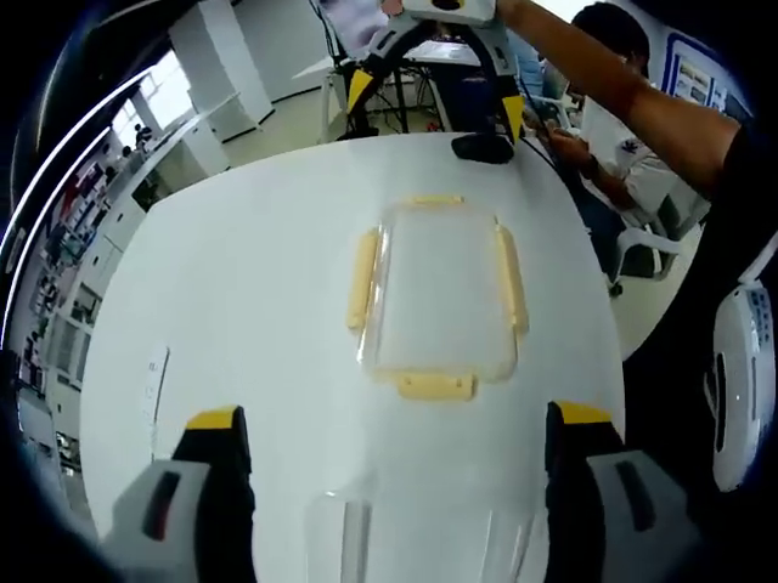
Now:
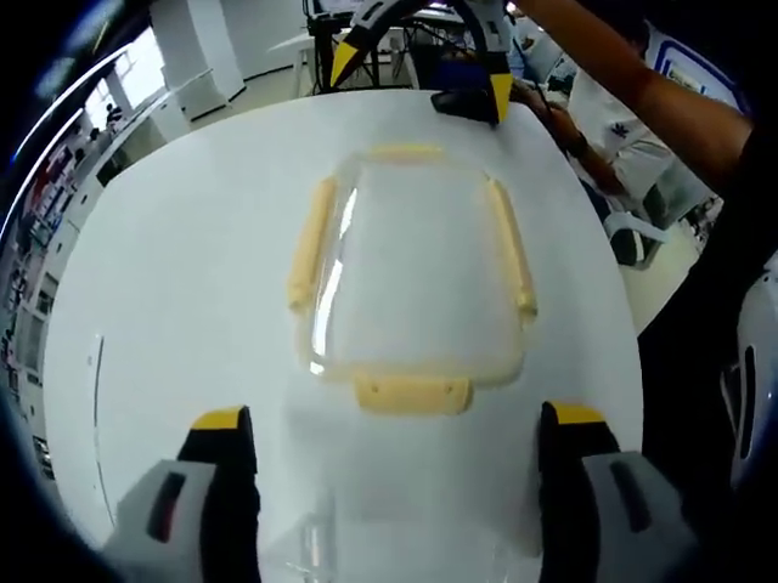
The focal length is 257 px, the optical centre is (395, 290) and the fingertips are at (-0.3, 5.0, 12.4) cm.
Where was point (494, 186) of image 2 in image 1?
[499, 231]
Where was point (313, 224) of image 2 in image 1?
[362, 267]
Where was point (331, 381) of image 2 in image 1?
[379, 379]
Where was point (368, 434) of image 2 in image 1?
[405, 415]
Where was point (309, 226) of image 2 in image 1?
[359, 269]
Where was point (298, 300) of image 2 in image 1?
[356, 325]
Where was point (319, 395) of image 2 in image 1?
[370, 389]
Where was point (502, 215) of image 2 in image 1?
[504, 255]
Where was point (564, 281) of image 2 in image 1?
[554, 304]
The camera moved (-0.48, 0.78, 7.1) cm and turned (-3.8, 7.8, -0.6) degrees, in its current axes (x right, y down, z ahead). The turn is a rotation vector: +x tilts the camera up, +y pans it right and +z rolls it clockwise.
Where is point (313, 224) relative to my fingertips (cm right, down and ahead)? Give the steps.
Same point in image 1: (362, 267)
Lens distortion: too large to triangulate
Estimated depth ~ 18.8 cm
Right of the camera ~ -6.4 cm
Down from the camera ~ -5.1 cm
Offset = (right, down, depth) - fingertips = (-6.4, -5.1, 18.8) - (-0.3, 5.0, 12.4) = (-6.1, -10.1, 6.4) cm
Between the fingers? no
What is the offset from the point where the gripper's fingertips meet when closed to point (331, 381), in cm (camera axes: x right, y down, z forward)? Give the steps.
Same point in image 1: (379, 379)
Lens distortion: small
With the camera's turn undone = (379, 379) rotated by (3.8, -7.8, 0.6) degrees = (343, 361)
Parallax in y = 361 - 381 = -20 px
Pixels from centre = 361 - 290 = 71 px
Depth = (focal length * move down - pixels from centre * move ahead) / parallax = (257 * 0.78 - 71 * 7.1) / (-20) = (200.46 - 504.1) / (-20) = -303.64 / (-20) = 15.2 cm
Right of the camera ~ -4.1 cm
Down from the camera ~ 5.8 cm
Offset = (right, down, depth) - fingertips = (-4.1, 5.8, 15.2) - (-0.3, 5.0, 12.4) = (-3.8, 0.8, 2.8) cm
Between the fingers? no
